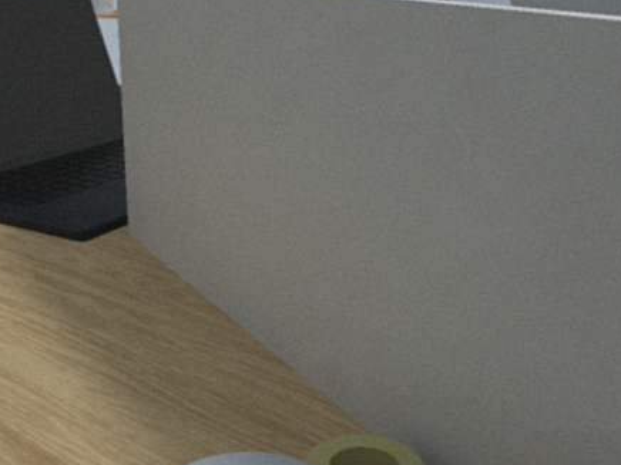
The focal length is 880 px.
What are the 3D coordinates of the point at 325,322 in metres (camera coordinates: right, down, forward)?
(0.008, 0.049, 0.486)

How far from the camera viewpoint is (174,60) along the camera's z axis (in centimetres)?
61.2

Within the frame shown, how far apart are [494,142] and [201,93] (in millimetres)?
280

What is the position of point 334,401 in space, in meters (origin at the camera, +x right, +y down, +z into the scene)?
(0.013, 0.094, 0.492)

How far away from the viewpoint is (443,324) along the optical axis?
1.296 ft

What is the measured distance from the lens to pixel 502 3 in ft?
1.882

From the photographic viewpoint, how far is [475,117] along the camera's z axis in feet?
1.167

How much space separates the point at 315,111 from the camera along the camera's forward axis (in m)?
0.460

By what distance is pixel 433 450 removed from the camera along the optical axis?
1.368 ft

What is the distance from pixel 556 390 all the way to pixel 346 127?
0.166 meters

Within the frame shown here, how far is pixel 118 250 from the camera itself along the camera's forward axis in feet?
2.357

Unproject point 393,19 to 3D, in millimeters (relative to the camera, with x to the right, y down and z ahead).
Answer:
(37, -95, 391)

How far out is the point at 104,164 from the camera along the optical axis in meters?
0.938

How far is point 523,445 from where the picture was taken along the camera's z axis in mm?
362

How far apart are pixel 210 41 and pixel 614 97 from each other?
0.318 metres

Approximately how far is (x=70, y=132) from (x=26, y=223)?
0.258 metres
